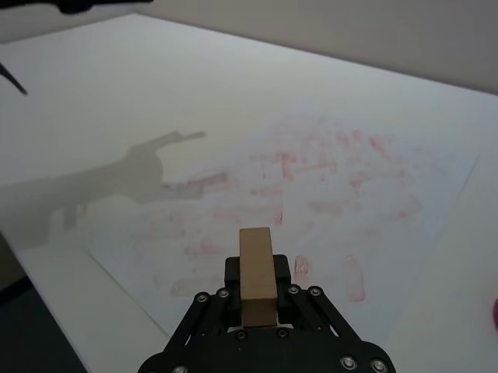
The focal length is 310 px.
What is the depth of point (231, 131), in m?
0.343
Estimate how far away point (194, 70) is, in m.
0.479
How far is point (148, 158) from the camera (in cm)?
30.6
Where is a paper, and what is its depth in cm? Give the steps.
Position in the image: (353, 200)
Edge pixels: (126, 217), (437, 232)
Apparent size = √((437 - 126)² + (232 - 217)²) = 311 px
Real size ≈ 24.4 cm
Distance = focal length · real size / apparent size = 310 · 24.4 / 311 = 24.3 cm
